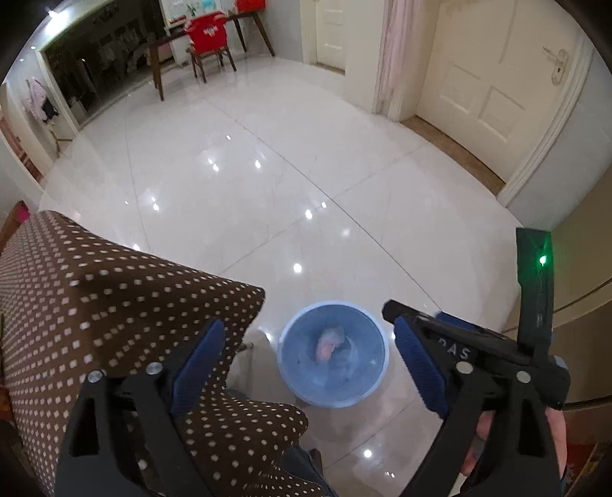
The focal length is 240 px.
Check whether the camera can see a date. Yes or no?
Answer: No.
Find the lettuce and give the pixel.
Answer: I don't see any lettuce in this image.
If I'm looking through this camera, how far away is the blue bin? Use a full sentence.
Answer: The blue bin has a depth from the camera of 54.7 cm.
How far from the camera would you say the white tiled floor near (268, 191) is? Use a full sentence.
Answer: From the viewpoint of this photo, the white tiled floor near (268, 191) is 101.2 cm away.
